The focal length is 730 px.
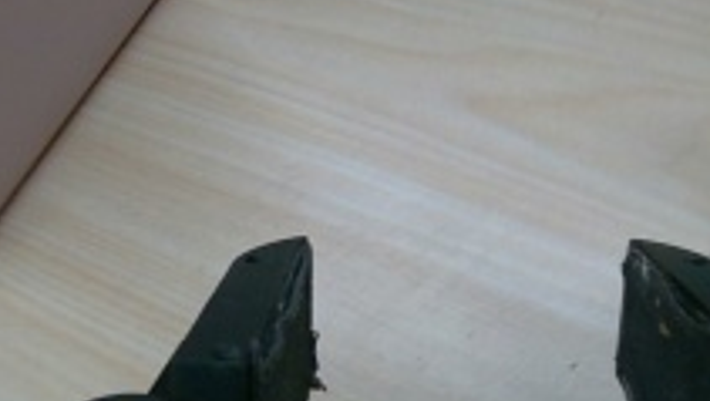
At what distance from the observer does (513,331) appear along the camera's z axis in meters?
0.17

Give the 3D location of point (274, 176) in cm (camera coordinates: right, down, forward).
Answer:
(-2.2, -0.6, 20.6)

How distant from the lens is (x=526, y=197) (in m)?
0.19

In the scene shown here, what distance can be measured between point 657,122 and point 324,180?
9.2 cm

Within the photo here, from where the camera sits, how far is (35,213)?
21.4 centimetres

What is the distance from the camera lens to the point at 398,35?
23.2 centimetres

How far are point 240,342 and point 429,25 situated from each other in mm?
175

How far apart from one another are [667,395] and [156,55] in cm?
20.3

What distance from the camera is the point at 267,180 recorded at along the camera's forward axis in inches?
8.12

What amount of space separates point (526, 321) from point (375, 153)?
0.07 meters

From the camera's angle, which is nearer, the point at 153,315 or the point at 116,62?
the point at 153,315

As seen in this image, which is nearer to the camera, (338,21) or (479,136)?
(479,136)

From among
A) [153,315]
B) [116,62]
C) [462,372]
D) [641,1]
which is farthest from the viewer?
[116,62]

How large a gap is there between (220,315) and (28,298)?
13.6 cm

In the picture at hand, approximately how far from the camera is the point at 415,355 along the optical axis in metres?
0.17

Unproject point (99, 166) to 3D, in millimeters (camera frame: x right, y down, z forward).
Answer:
(-74, -9, 221)

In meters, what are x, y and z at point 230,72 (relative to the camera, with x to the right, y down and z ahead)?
(-0.038, -0.039, 0.235)

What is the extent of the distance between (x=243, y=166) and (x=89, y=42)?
6.5 cm

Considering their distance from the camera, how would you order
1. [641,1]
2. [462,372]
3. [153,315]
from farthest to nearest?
[641,1] → [153,315] → [462,372]

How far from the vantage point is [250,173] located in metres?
0.21

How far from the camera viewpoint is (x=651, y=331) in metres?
0.09

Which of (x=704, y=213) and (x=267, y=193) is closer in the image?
(x=704, y=213)

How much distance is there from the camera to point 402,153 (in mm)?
204
